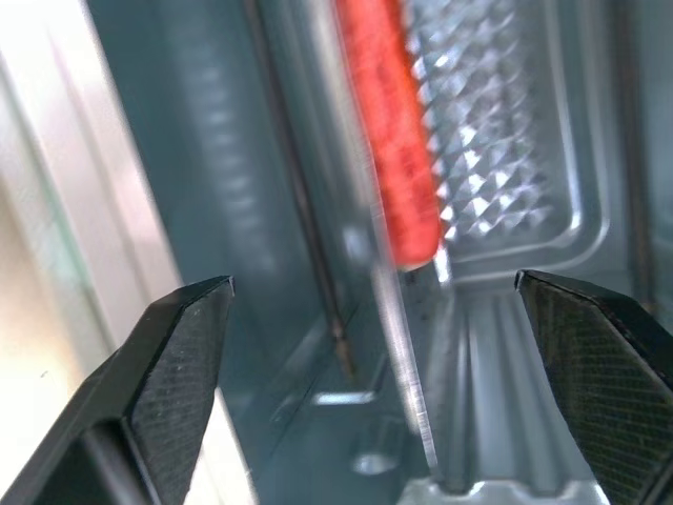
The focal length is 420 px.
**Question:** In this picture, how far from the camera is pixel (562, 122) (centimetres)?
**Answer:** 24.3 centimetres

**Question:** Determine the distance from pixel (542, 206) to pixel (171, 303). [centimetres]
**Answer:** 24.9 centimetres

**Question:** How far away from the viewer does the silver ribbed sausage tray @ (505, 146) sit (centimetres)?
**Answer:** 25.6 centimetres

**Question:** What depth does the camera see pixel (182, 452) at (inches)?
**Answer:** 2.7 inches

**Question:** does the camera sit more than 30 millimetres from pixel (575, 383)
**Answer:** yes

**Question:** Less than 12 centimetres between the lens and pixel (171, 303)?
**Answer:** yes

